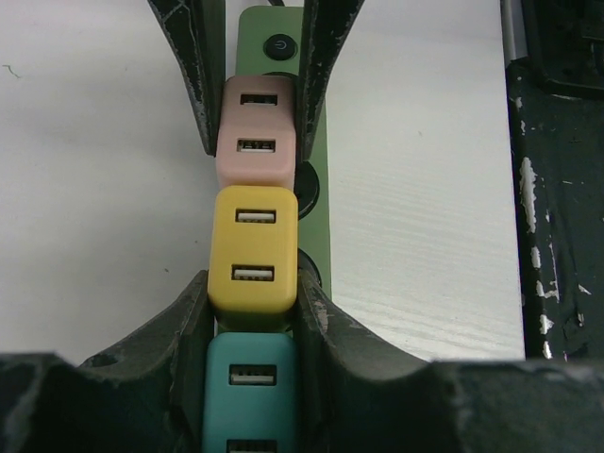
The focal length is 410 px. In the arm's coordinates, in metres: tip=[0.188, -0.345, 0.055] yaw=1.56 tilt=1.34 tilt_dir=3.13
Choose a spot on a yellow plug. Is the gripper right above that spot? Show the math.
Yellow plug: pixel (253, 247)
Spot straight below the gripper: (254, 278)
Gap right in the image: about 0.001 m
Gap up in the image: about -0.002 m
Image right, in the arm's axes = (cos(yaw), sin(yaw)) = (cos(1.56), sin(1.56)) = (0.011, 1.000)
Image up, in the arm's axes = (-sin(yaw), cos(yaw)) = (-1.000, 0.011)
Move = gap right * image right + gap up * image up = 0.001 * (0.011, 1.000) + (-0.002) * (-1.000, 0.011) = (0.002, 0.001) m
Goal = tip + move = (0.188, -0.345) + (0.002, 0.001) = (0.190, -0.344) m
Distance to move = sqrt(0.002^2 + 0.001^2) = 0.002 m
Lined up (within 0.02 m)? 0.002 < 0.02, so yes
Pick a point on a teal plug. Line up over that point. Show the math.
Teal plug: pixel (249, 392)
Spot straight below the gripper: (254, 278)
Gap right in the image: about -0.001 m
Gap up in the image: about -0.041 m
Image right, in the arm's axes = (cos(yaw), sin(yaw)) = (cos(1.56), sin(1.56)) = (0.011, 1.000)
Image up, in the arm's axes = (-sin(yaw), cos(yaw)) = (-1.000, 0.011)
Move = gap right * image right + gap up * image up = -0.001 * (0.011, 1.000) + (-0.041) * (-1.000, 0.011) = (0.041, -0.001) m
Goal = tip + move = (0.188, -0.345) + (0.041, -0.001) = (0.229, -0.346) m
Distance to move = sqrt(0.041^2 + (-0.001)^2) = 0.041 m
Lined up to begin with (within 0.02 m)? 0.041 >= 0.02, so no
